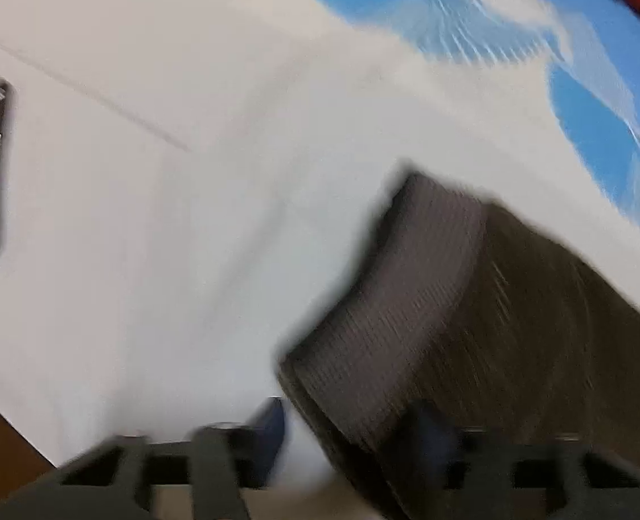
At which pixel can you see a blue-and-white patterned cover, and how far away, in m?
(609, 147), 0.348 m

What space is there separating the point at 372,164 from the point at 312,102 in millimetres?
65

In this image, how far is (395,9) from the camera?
0.355 m

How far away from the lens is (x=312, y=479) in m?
0.201

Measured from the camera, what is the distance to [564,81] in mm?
370

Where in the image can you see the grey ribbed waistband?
[393, 312]

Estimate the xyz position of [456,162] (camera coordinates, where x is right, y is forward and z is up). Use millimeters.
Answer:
(98, 294, 73)

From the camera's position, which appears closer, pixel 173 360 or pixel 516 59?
pixel 173 360

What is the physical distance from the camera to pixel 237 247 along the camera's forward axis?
24.3 centimetres

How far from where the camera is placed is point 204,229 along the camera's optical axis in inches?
9.60

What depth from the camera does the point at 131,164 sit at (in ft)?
0.830

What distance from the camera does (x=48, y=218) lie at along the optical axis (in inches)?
9.13

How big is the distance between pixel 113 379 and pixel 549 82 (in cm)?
45.1

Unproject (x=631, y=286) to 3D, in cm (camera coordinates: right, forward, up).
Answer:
(26.2, 28.9, -1.5)

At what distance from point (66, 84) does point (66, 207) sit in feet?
0.385

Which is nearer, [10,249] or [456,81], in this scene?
[10,249]

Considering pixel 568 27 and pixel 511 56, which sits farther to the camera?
pixel 568 27

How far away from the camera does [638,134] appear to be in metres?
0.373

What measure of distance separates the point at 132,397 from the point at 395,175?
0.696 ft
